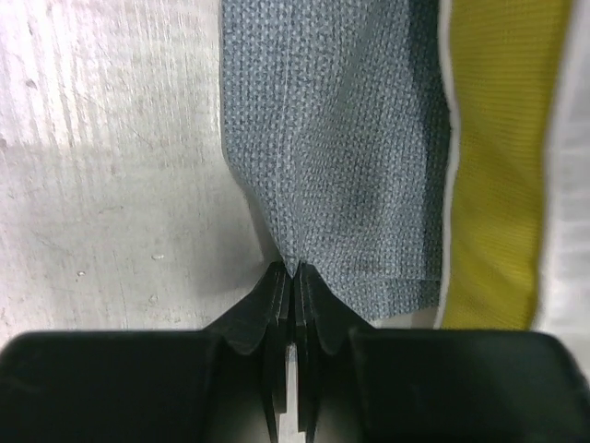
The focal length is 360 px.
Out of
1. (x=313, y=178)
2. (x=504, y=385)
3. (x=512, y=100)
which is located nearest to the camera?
(x=504, y=385)

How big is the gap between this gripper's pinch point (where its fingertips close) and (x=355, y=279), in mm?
29

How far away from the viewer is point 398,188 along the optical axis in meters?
0.143

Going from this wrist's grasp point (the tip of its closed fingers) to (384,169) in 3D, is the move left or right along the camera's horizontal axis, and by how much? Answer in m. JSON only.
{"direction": "right", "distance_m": 0.038}

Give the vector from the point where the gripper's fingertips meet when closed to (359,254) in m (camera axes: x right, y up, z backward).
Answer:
(0.030, 0.005, 0.002)

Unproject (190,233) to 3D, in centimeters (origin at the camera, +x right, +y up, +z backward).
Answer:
(-3.8, -0.5, -13.6)

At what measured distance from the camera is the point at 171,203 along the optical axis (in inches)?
5.13

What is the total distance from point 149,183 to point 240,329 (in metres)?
0.072

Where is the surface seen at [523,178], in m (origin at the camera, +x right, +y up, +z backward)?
(0.065, 0.012, -0.101)

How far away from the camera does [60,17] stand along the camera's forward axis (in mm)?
105

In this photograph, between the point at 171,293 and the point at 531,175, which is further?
the point at 171,293

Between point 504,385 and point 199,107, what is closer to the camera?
point 504,385

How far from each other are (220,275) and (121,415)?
0.378 ft

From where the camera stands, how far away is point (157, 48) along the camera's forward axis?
114 millimetres

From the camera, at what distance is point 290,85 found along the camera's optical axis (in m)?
0.118

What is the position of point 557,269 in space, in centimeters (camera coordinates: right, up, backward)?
(7.7, -1.4, -10.4)

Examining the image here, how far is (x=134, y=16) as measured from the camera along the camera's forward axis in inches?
4.32

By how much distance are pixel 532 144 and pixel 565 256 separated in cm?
3.4

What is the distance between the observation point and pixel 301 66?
0.383 feet

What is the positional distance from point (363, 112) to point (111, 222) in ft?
0.322

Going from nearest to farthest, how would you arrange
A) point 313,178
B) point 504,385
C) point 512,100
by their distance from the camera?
1. point 504,385
2. point 512,100
3. point 313,178

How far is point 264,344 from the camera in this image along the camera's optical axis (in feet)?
0.225

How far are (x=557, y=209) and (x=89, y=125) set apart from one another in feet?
0.461

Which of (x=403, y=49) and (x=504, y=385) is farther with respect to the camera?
(x=403, y=49)

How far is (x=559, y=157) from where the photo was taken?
9.0 cm

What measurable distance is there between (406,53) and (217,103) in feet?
0.226
